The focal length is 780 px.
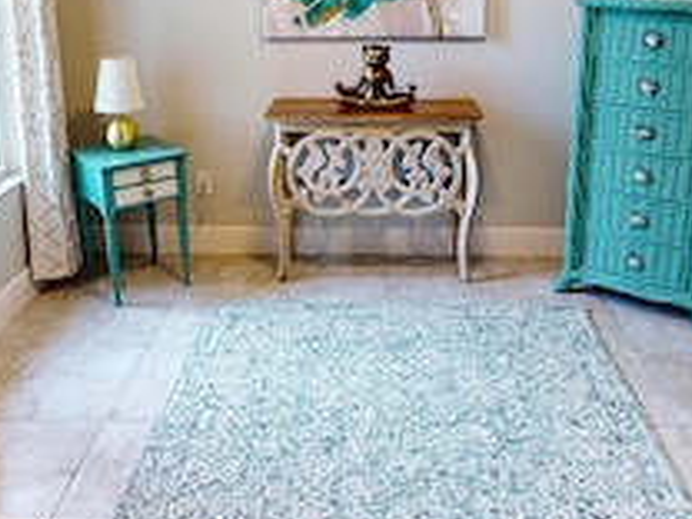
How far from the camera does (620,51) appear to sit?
8.78ft

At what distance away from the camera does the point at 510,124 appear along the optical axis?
331cm

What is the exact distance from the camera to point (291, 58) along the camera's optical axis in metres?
3.23

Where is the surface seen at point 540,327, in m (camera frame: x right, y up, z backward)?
(0.70, -0.22, -2.89)

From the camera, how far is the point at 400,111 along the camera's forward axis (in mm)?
3075

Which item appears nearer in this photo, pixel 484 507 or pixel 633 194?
pixel 484 507

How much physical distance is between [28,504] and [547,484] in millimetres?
1303

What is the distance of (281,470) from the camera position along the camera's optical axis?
86.1 inches

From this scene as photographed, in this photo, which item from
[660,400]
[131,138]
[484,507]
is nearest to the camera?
[484,507]

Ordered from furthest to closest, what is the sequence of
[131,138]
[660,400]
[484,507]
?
[131,138] → [660,400] → [484,507]

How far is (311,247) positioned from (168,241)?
641mm

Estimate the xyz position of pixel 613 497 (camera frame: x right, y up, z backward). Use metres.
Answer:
(0.67, -0.57, -2.07)

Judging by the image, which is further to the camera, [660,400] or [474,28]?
[474,28]

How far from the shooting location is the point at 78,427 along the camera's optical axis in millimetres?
2379

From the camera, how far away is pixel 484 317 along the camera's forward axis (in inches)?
117

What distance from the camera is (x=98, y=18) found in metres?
3.16

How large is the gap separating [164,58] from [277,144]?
0.65 meters

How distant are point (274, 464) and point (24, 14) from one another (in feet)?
6.03

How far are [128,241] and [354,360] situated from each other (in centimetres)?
137

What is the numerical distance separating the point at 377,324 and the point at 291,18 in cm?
129

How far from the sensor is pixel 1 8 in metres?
2.79

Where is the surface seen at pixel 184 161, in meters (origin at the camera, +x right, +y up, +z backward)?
(-0.64, 0.41, -3.11)

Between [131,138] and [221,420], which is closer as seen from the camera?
[221,420]
